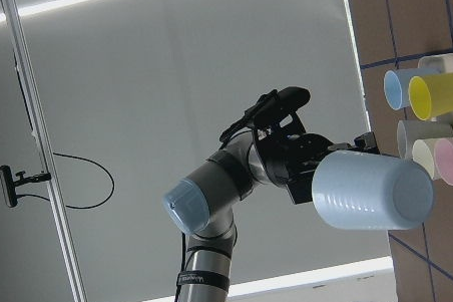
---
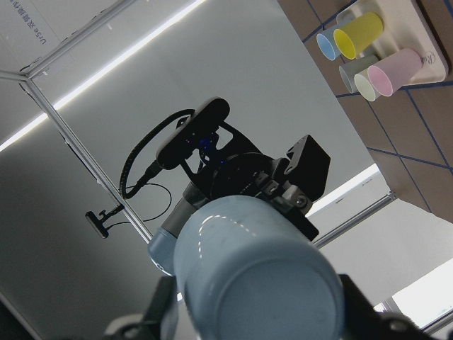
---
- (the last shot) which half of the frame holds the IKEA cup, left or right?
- right
